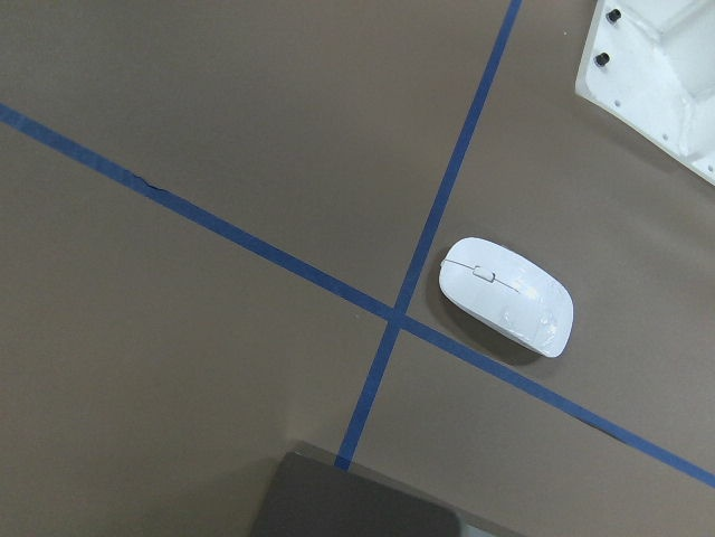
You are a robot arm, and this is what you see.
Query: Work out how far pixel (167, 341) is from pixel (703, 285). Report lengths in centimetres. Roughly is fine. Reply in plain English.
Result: Taking depth into account, pixel (167, 341) and pixel (703, 285) are 45 centimetres apart.
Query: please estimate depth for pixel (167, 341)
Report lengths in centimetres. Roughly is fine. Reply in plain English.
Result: Pixel (167, 341) has a depth from the camera of 30 centimetres.
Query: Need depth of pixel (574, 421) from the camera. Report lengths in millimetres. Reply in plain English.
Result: Pixel (574, 421) has a depth from the camera of 387 millimetres.
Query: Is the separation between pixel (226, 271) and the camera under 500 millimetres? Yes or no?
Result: yes
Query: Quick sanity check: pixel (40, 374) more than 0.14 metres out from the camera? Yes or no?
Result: yes
